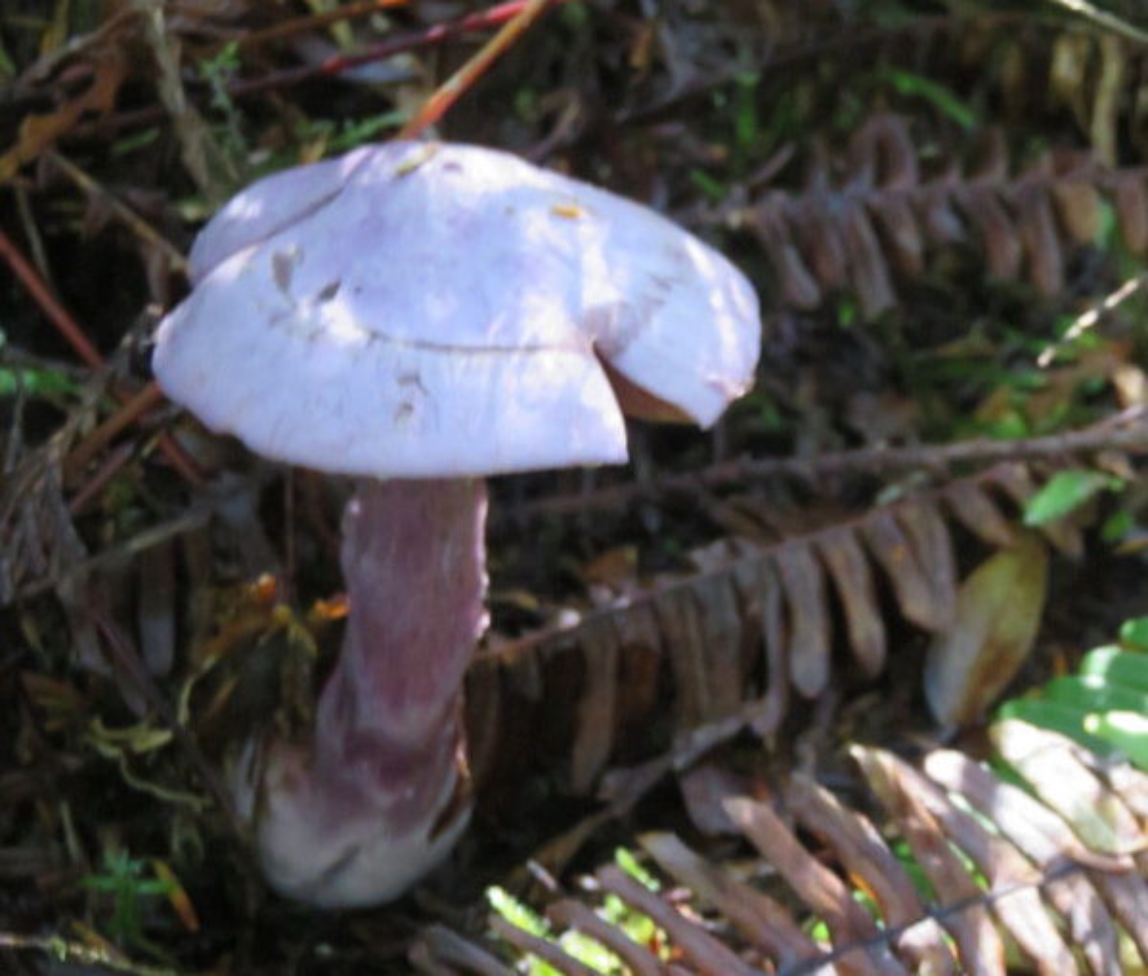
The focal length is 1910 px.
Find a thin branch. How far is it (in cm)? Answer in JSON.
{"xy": [119, 209], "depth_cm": 29.2}
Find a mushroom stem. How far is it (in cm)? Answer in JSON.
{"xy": [385, 705], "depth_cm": 26.3}
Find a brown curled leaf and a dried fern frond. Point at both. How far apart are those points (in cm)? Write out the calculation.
Brown curled leaf: pixel (988, 632), depth ≈ 30.1 cm
Dried fern frond: pixel (743, 632), depth ≈ 29.5 cm
Offset across the image ≈ 3.9 cm
Depth offset = 30.1 − 29.5 = 0.6 cm
Straight-line distance = √(offset across the image² + depth offset²) = √(3.9² + 0.6²) = 3.9 cm
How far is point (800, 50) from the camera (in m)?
0.344
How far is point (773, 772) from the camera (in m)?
0.288
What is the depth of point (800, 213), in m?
0.323
